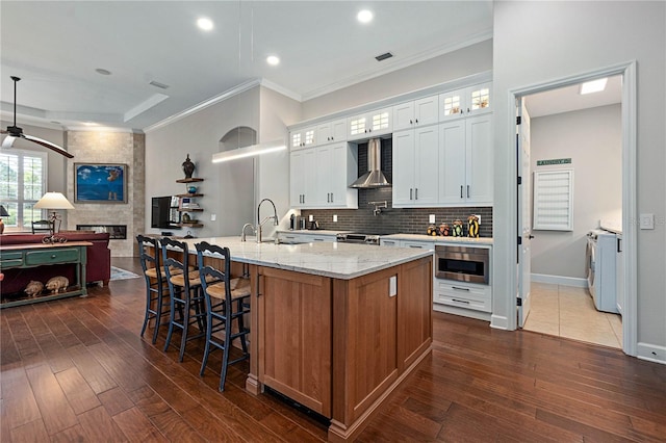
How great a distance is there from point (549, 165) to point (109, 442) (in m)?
6.64

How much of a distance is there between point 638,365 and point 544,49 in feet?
9.67

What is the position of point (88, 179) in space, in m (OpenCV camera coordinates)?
(-6.66, -1.15, 8.53)

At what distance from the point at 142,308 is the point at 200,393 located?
251 centimetres

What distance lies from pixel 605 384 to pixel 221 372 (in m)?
2.82

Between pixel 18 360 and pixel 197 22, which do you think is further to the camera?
pixel 197 22

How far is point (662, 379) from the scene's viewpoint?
2.31m

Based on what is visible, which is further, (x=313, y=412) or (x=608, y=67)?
(x=608, y=67)

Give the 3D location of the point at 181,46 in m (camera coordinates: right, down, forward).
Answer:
(-2.14, -2.48, 4.42)

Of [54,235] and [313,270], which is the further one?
[54,235]

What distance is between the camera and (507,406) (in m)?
1.98

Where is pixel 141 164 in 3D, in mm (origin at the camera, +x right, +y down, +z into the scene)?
(-5369, -1586, 8742)

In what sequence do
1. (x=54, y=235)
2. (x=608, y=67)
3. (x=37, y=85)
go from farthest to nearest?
(x=37, y=85)
(x=54, y=235)
(x=608, y=67)

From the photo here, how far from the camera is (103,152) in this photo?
28.4 feet

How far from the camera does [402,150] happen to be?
4.52 meters

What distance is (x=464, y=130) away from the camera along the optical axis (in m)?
3.96

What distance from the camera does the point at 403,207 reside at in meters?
4.66

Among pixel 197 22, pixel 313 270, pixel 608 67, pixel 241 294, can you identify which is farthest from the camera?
pixel 197 22

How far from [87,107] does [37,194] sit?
8.84 ft

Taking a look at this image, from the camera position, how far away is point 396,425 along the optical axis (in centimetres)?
181

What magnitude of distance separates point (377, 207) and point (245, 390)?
3562 millimetres

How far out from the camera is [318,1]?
348 cm

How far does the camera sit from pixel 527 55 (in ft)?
10.5
